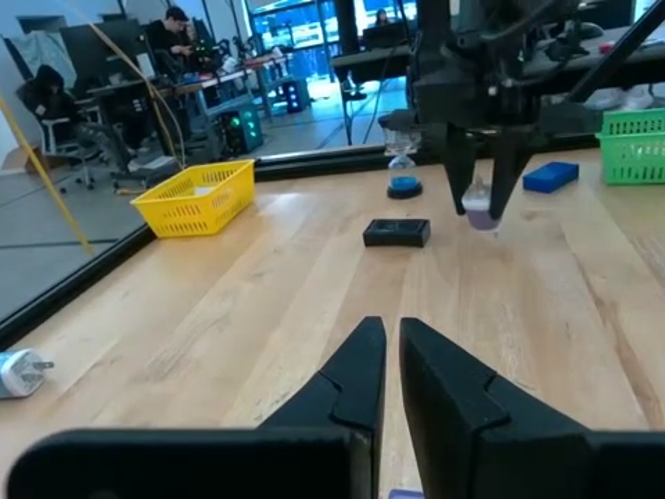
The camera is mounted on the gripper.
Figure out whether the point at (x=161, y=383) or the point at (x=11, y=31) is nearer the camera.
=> The point at (x=161, y=383) is nearer the lens.
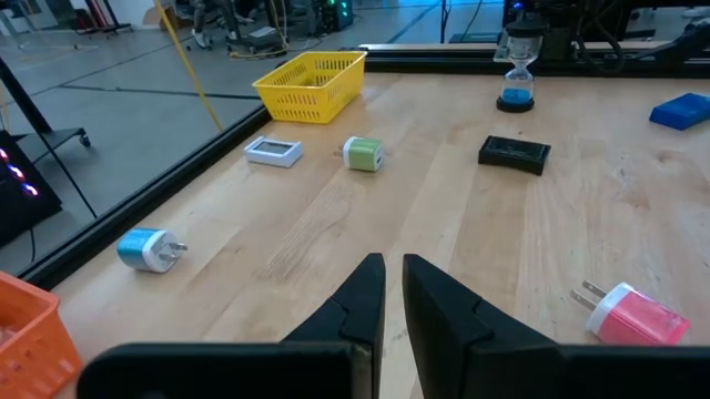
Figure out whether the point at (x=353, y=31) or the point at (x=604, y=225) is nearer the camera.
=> The point at (x=604, y=225) is nearer the lens.
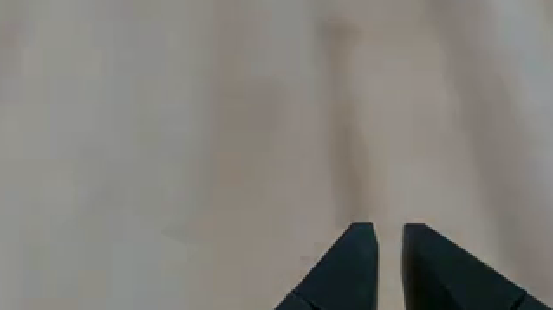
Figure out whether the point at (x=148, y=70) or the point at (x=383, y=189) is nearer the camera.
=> The point at (x=383, y=189) is nearer the lens.
